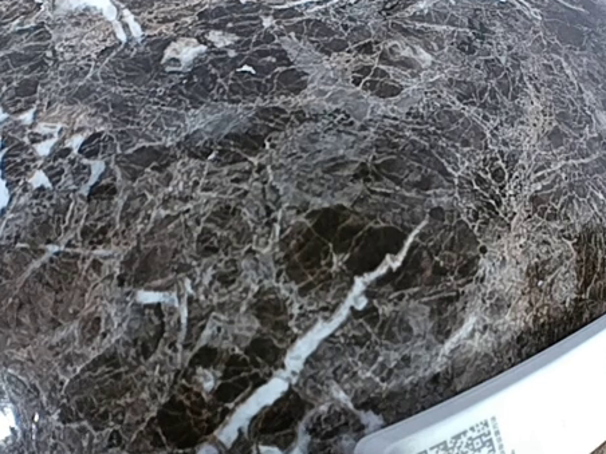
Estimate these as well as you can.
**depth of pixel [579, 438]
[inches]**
4.4 inches, roughly.

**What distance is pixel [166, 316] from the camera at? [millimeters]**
116 millimeters or so.

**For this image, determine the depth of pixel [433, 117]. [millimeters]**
Estimated at 164 millimeters.

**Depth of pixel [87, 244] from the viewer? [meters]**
The camera is 0.117 meters from pixel [87, 244].

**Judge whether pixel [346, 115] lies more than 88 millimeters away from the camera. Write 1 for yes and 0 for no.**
1

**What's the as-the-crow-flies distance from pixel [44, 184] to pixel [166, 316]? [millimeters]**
I get 53 millimeters.

